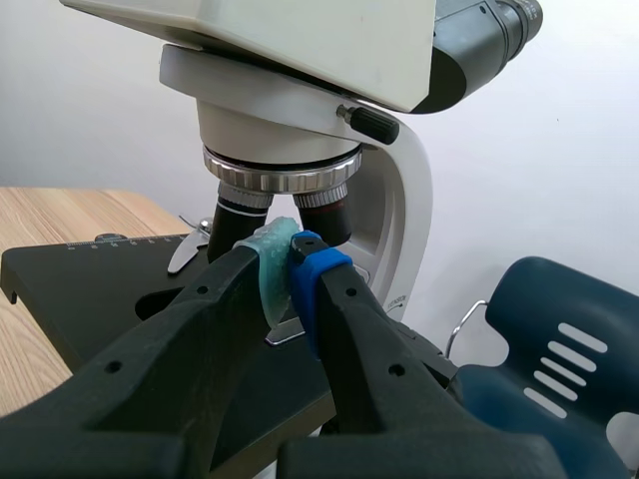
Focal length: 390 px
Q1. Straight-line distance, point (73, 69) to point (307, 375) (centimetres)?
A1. Straight line: 125.5 cm.

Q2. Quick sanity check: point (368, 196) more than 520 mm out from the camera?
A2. No.

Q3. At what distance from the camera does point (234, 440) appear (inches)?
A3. The depth is 4.2 in.

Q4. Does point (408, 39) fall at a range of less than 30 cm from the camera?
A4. Yes.

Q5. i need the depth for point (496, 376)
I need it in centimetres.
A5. Somewhere near 107.2 cm.

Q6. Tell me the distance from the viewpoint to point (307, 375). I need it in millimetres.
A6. The depth is 142 mm.

